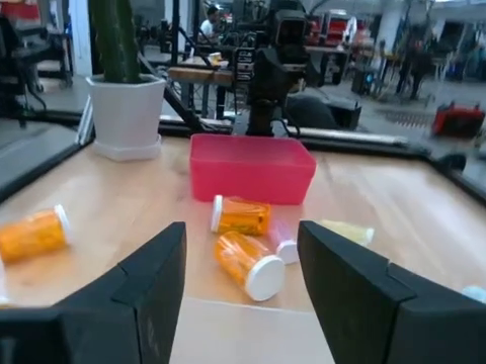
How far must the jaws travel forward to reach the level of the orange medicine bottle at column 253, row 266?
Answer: ~6.0in
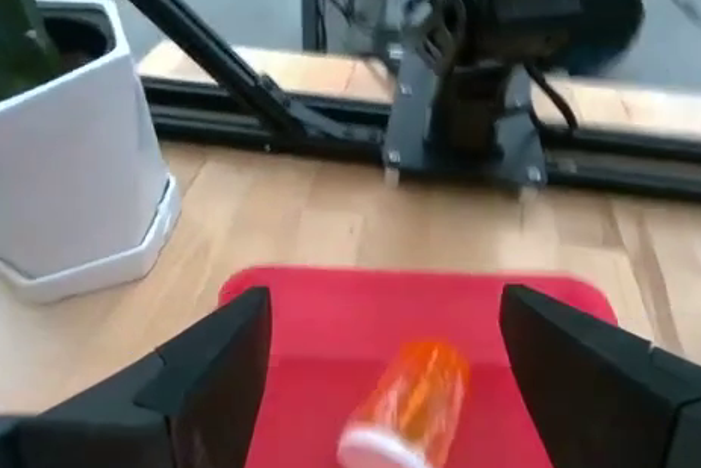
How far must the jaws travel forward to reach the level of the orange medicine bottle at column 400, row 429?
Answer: ~2.4in
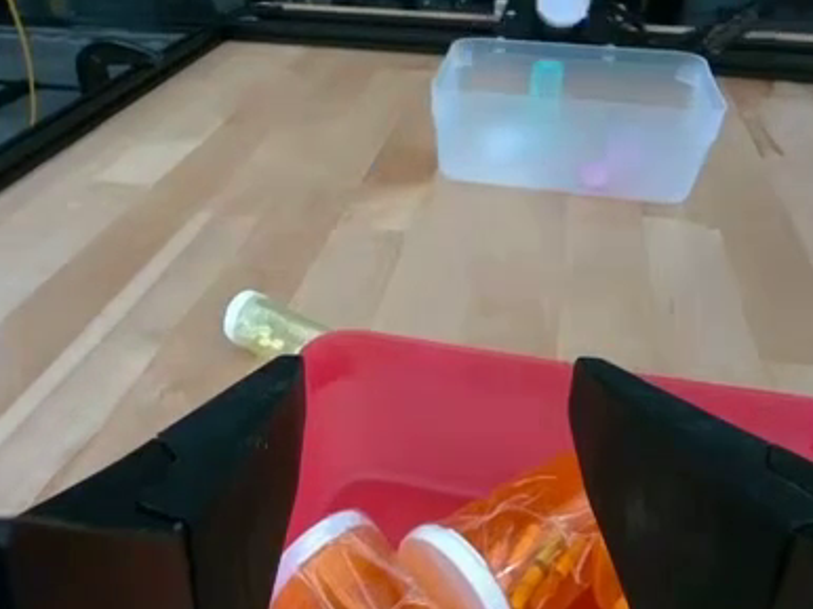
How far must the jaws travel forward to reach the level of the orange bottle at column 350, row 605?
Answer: ~1.7in
